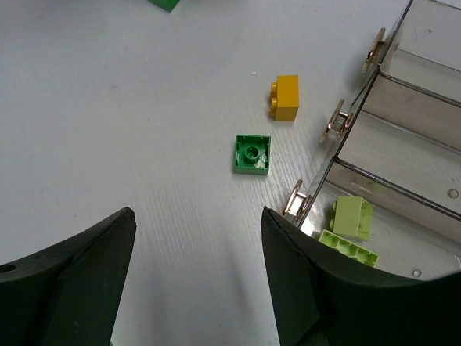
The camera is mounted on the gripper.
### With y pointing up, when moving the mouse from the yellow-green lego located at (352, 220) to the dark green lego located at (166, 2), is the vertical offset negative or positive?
positive

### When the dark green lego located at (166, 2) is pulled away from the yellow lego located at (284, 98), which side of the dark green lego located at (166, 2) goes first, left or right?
left

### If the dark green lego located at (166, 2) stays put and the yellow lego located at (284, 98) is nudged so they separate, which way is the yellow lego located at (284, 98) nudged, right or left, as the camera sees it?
right

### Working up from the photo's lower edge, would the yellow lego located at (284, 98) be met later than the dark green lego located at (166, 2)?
no

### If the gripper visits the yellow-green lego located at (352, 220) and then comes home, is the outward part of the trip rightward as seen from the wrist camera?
yes

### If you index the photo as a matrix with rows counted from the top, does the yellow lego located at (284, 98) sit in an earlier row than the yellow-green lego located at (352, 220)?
yes

